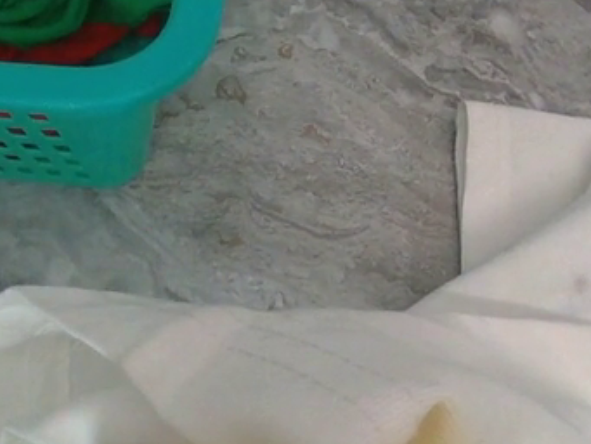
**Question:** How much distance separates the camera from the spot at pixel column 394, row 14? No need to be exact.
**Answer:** about 33 cm

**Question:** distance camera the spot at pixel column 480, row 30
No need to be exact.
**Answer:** about 33 cm

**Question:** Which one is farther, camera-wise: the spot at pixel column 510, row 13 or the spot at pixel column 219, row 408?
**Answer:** the spot at pixel column 510, row 13

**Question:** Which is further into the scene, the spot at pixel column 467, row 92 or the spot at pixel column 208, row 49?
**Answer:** the spot at pixel column 467, row 92

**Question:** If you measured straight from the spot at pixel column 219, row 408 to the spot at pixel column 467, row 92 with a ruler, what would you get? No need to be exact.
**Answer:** about 26 cm

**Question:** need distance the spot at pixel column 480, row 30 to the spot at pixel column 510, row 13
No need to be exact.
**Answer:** about 2 cm

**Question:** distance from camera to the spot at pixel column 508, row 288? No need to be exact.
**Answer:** about 24 cm

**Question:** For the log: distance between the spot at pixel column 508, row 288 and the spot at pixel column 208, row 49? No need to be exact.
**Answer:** about 14 cm

